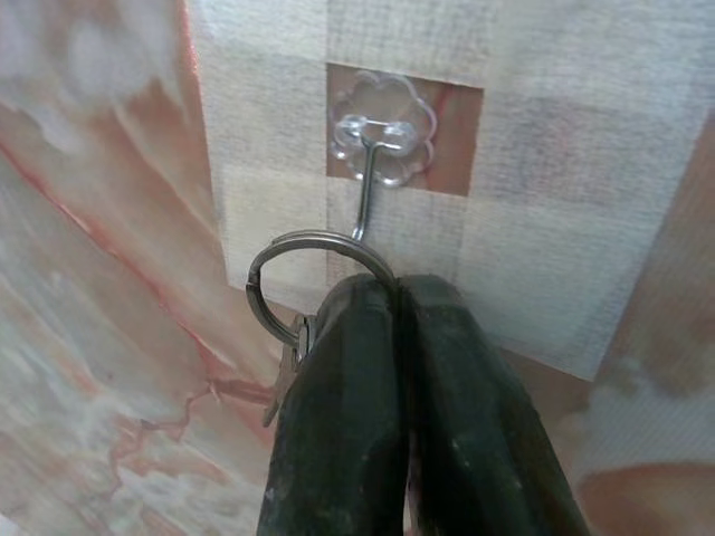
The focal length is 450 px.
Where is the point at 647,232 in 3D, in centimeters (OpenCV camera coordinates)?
(5.9, -0.6, 9.1)

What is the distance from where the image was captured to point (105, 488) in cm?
32.0

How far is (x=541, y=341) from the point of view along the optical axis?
113mm

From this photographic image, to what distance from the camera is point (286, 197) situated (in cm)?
11.9

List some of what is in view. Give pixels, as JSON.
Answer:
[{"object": "metal key ring", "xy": [292, 269]}, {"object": "clear flower-shaped hook", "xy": [380, 131]}]

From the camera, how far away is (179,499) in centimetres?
27.7

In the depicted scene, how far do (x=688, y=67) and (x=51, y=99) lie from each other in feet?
0.534

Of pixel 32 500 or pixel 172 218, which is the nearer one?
pixel 172 218

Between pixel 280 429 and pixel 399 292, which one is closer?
pixel 280 429

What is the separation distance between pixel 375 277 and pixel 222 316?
0.249ft

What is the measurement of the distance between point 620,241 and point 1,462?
1.648 feet

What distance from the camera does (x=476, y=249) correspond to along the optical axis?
107mm

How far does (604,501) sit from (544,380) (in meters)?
0.053

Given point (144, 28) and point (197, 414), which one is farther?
point (197, 414)

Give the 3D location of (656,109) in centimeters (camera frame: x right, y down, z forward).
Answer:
(5.4, -2.7, 7.9)

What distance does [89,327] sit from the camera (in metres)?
0.204

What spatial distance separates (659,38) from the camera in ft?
0.242

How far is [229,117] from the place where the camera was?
0.372ft
